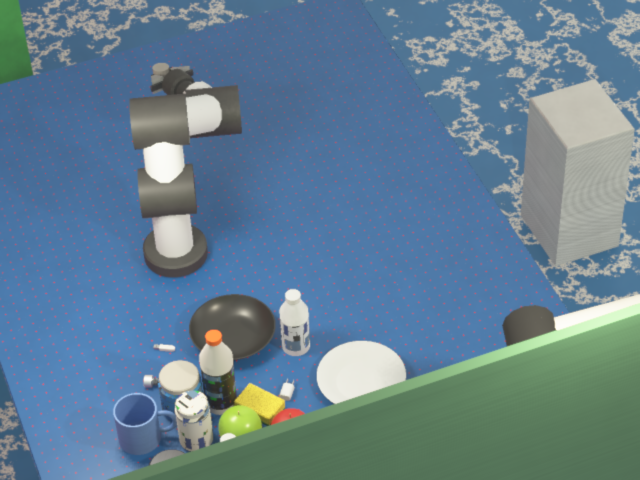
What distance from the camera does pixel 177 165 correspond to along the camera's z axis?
11.476 feet

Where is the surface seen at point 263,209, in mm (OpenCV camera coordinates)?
(-124, -67, 3774)

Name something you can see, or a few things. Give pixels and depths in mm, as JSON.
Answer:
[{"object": "mug", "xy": [139, 423], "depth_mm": 3368}, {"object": "bottle", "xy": [217, 374], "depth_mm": 3292}]

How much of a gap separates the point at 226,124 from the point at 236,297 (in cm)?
37.8

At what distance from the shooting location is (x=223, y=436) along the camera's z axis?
10.440 ft

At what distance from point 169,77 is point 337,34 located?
22.91 inches

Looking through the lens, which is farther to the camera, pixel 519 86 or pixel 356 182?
pixel 519 86

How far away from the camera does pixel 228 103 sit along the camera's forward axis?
3.641m

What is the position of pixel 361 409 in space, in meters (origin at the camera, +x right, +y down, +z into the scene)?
(0.064, 0.261, 2.645)

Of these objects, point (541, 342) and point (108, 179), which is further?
point (108, 179)

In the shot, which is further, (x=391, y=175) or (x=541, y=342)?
(x=391, y=175)

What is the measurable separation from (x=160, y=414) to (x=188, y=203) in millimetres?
464

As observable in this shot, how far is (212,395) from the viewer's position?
131.55 inches

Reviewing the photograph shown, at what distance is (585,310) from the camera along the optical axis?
3.031 metres

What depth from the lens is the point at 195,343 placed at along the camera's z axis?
3.470m

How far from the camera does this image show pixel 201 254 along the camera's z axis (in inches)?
143.29

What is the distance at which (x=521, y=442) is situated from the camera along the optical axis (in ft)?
9.446

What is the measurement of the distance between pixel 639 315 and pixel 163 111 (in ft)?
3.742
